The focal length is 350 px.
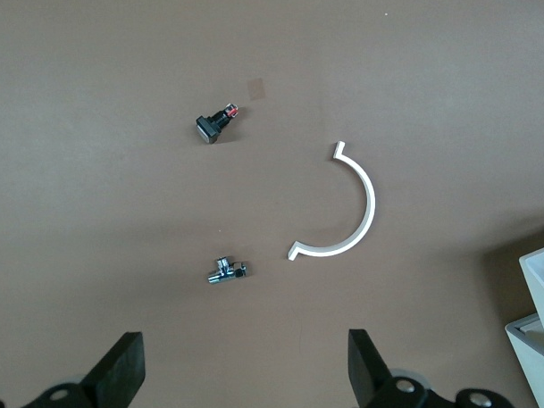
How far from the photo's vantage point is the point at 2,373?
23.22 inches

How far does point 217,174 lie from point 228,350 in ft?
0.965

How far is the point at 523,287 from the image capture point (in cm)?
54.9

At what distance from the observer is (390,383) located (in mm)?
106

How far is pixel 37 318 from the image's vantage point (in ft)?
1.890

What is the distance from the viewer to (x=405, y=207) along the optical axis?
53.7 cm

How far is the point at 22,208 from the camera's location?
55.2 cm

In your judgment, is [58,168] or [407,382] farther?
[58,168]

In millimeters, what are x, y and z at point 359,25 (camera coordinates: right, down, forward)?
(128, -260, 505)

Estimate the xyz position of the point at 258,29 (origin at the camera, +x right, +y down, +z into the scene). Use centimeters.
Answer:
(-2.0, -25.7, 50.8)

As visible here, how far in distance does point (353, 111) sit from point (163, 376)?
0.536 metres

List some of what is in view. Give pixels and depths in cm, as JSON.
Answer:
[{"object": "black-and-red switch", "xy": [215, 125], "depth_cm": 49.0}, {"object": "white curved strip", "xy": [370, 207], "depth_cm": 52.4}]

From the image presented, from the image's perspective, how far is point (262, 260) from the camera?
0.553 meters

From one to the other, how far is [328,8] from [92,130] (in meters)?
0.400

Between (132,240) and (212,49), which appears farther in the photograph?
(132,240)

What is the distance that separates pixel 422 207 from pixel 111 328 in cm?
54.7

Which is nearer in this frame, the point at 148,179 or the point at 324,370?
the point at 148,179

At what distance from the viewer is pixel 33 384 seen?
1.941 feet
